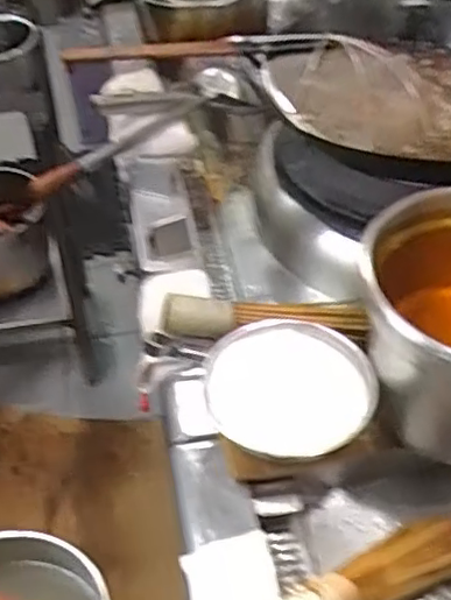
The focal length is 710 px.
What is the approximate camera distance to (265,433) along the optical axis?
0.86m

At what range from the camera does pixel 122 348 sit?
189.9cm

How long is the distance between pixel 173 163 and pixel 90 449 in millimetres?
879

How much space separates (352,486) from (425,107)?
529 millimetres

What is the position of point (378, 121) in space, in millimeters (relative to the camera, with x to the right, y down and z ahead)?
(201, -234, 962)

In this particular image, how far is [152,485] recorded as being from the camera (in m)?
1.61

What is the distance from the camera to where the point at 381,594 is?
610 mm

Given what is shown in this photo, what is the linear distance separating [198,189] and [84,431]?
82.9cm

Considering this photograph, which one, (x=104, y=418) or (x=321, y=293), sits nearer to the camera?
(x=321, y=293)

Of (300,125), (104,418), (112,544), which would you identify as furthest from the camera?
(104,418)

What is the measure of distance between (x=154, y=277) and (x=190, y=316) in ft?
0.40

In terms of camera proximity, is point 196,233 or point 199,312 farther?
point 196,233

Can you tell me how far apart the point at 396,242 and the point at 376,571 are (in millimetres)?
315

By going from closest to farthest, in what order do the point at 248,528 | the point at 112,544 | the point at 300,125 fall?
1. the point at 248,528
2. the point at 300,125
3. the point at 112,544

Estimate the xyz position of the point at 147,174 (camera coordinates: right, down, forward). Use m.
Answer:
(-0.114, -0.182, 1.056)

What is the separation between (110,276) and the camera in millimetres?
2057

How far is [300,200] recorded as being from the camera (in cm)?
102.2

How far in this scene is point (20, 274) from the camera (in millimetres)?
1650

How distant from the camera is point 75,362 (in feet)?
6.25

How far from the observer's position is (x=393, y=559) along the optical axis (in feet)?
2.07

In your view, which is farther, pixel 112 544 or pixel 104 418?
pixel 104 418

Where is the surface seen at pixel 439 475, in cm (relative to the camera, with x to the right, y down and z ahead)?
(23.6, 19.3, 77.6)

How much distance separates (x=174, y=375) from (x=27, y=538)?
10.74 inches
